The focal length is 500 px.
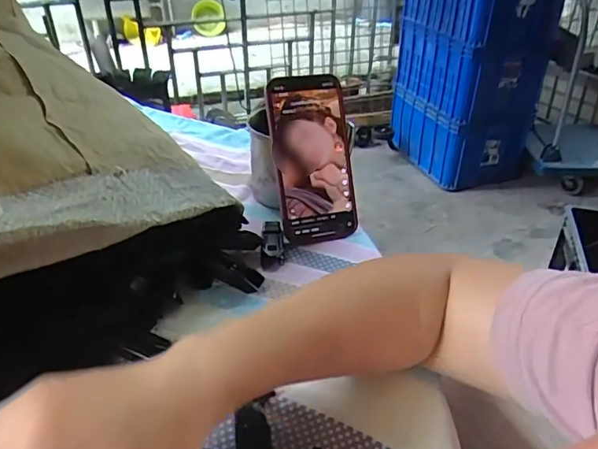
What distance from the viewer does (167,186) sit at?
41.5 centimetres

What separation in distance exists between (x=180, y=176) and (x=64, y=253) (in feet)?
0.421

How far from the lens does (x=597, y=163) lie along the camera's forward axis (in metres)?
2.271

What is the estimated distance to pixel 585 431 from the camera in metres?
0.265

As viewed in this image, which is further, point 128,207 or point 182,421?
point 128,207

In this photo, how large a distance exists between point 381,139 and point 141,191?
2553 mm

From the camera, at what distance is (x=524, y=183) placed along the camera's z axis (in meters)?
2.261

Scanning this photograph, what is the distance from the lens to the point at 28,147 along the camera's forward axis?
35.3cm

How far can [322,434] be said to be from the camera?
0.318 metres

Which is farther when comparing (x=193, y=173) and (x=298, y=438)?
(x=193, y=173)

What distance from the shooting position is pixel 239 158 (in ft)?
2.104

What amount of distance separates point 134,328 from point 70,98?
7.89 inches

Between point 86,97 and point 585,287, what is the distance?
1.335 feet

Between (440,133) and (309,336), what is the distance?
2.214 meters

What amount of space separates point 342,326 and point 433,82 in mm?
2228

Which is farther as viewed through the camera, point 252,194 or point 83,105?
point 252,194

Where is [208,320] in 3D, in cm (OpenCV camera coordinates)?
(-7.4, 7.8, 40.4)

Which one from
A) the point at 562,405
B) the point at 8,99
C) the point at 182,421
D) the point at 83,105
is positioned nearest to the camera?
the point at 182,421

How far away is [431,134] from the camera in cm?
240.2

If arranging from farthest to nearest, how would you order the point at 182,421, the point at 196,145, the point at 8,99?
the point at 196,145 > the point at 8,99 > the point at 182,421

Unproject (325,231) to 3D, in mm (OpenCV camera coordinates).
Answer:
(26, 7, 495)

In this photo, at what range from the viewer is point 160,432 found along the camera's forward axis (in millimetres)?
214

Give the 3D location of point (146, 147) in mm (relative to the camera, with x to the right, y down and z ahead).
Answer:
(-135, -68, 439)
